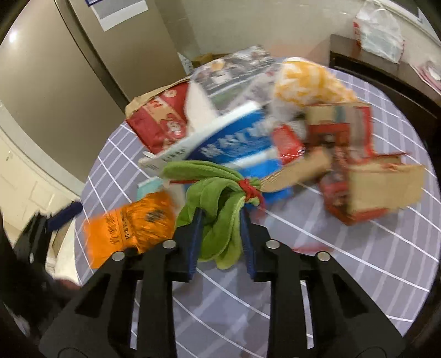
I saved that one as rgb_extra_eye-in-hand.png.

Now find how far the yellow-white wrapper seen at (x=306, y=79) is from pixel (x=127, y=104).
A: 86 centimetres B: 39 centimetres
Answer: A
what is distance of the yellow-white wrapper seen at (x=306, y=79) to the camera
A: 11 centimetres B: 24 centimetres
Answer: A
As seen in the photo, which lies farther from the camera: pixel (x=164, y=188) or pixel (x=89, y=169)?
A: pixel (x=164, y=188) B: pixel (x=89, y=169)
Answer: B
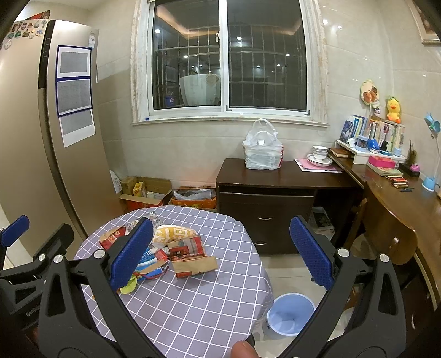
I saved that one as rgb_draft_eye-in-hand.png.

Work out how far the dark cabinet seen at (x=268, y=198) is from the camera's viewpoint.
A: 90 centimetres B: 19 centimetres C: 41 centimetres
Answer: A
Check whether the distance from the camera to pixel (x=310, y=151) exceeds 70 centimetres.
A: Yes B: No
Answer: A
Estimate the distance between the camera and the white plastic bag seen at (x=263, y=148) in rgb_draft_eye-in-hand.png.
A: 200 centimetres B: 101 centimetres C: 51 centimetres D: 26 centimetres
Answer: B
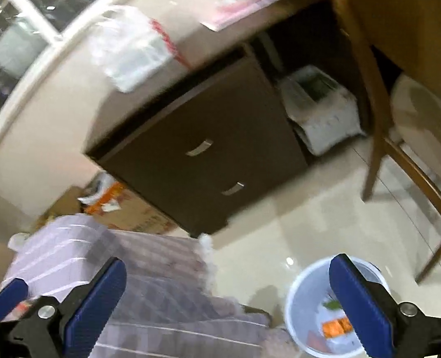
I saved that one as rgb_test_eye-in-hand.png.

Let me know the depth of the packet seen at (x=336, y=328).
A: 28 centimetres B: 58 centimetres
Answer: B
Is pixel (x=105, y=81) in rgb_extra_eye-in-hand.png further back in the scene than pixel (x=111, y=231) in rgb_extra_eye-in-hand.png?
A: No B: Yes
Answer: B
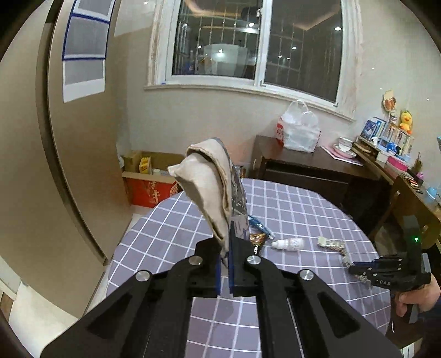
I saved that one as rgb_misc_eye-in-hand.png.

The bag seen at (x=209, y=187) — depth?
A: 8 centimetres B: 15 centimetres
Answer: A
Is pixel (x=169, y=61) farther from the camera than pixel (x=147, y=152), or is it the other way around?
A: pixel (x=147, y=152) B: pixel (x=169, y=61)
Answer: A
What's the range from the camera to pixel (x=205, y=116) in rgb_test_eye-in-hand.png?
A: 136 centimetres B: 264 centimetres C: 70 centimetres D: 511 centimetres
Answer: C
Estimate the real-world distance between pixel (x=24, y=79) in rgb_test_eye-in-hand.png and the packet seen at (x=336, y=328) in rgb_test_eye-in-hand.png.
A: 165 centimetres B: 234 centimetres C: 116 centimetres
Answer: A
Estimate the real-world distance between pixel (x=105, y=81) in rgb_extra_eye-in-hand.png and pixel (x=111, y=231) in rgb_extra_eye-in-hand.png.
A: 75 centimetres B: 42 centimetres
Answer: A
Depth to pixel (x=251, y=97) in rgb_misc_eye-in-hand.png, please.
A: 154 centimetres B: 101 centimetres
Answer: B
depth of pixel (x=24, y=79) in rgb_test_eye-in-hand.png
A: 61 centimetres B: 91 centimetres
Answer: B
